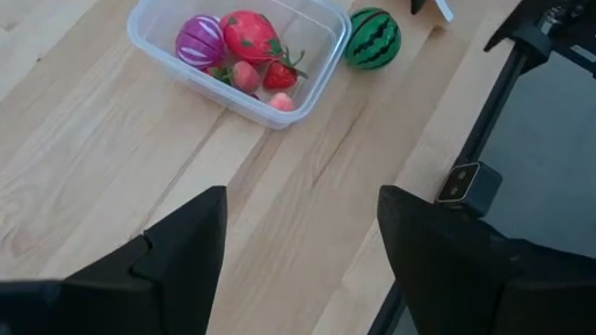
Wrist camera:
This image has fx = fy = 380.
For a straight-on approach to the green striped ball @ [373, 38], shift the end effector 8.7 cm to the right and 2.4 cm up.
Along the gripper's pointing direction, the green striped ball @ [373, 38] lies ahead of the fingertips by 27.6 cm.
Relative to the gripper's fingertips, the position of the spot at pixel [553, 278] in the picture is lower.
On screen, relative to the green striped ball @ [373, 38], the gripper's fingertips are lower.
